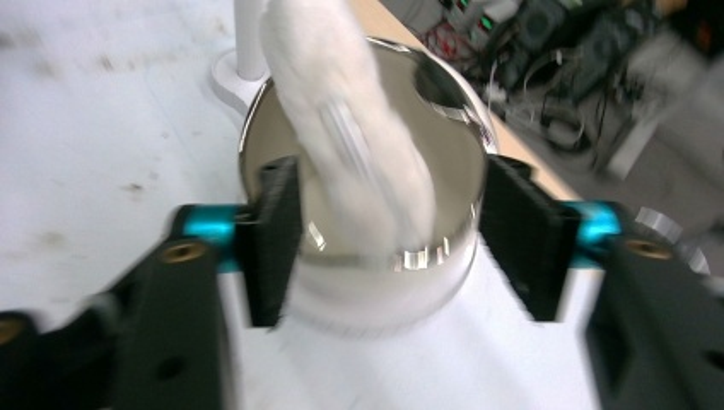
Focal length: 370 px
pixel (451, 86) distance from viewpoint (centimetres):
17.9
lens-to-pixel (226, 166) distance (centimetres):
26.1
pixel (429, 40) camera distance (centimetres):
155.1
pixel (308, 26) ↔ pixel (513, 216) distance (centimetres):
8.7
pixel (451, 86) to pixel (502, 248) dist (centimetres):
10.4
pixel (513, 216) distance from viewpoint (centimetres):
9.7
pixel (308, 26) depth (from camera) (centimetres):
12.0
